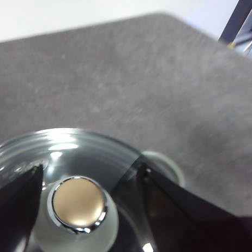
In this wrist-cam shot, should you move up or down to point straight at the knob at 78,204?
Down

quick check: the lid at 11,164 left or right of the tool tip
Left

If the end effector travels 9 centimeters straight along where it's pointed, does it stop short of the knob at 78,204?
No

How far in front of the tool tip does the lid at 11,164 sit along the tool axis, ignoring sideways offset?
12.5 centimeters

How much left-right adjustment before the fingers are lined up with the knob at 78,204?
0.9 centimeters to the left

